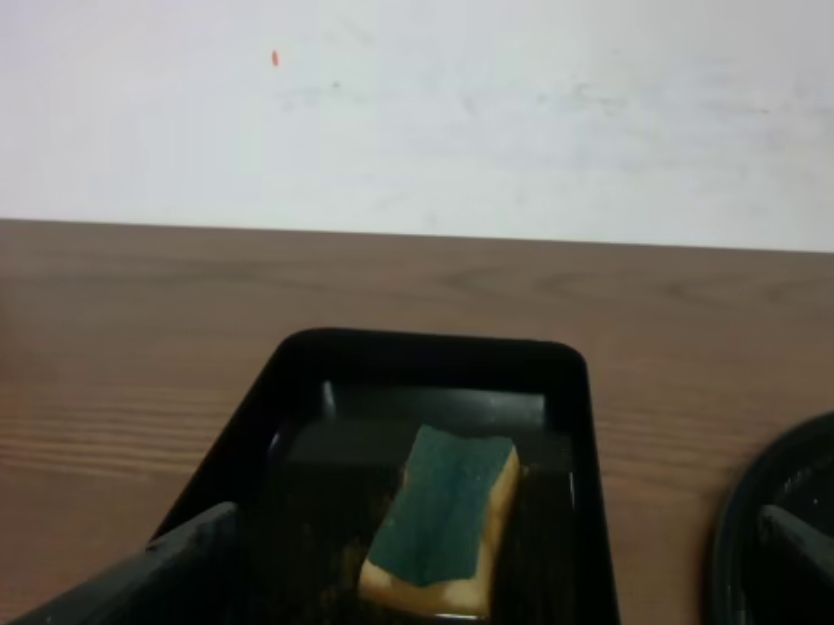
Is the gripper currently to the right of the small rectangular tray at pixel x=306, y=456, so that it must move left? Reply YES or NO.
YES
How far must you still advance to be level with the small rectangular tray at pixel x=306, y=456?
Around 0.192 m to go.
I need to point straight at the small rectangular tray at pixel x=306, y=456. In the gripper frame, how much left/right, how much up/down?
Move 0.107 m left and 0.136 m down.
